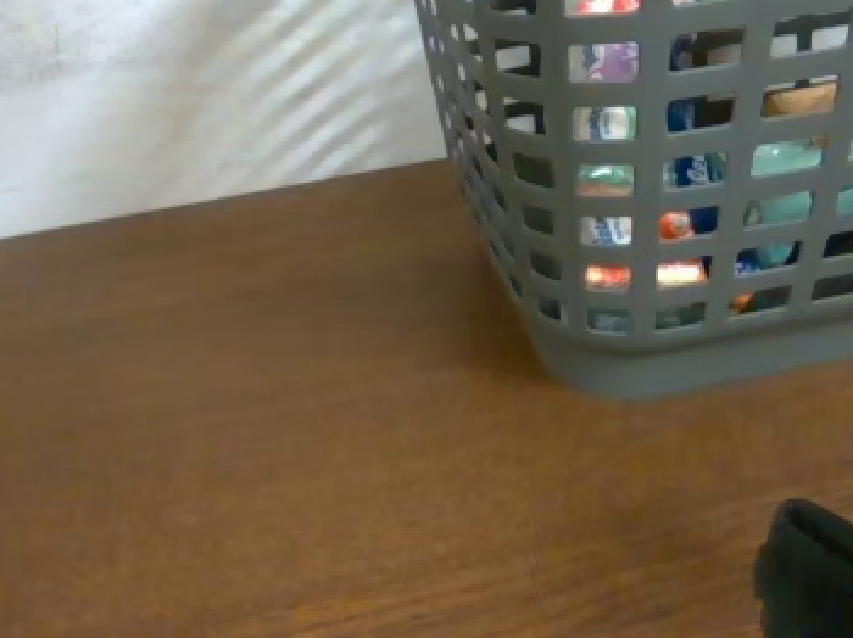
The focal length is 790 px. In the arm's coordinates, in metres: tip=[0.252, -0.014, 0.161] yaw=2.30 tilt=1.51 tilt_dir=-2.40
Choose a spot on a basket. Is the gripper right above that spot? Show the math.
Basket: pixel (759, 208)
Spot straight below the gripper: below the picture
Error right in the picture ≈ 0.140 m
Error up in the picture ≈ 0.214 m
Picture right, in the arm's axes = (cos(yaw), sin(yaw)) = (cos(2.30), sin(2.30)) = (-0.666, 0.746)
Picture up, in the arm's axes = (-sin(yaw), cos(yaw)) = (-0.746, -0.666)
Move = error right · picture right + error up · picture up = 0.140 · (-0.666, 0.746) + 0.214 · (-0.746, -0.666) = (-0.253, -0.038) m
Goal = tip + move = (0.252, -0.014) + (-0.253, -0.038) = (-0.001, -0.052) m
Distance to move = √((-0.253)² + (-0.038)²) = 0.256 m
Lined up (within 0.02 m)? 0.256 ≥ 0.02, so no
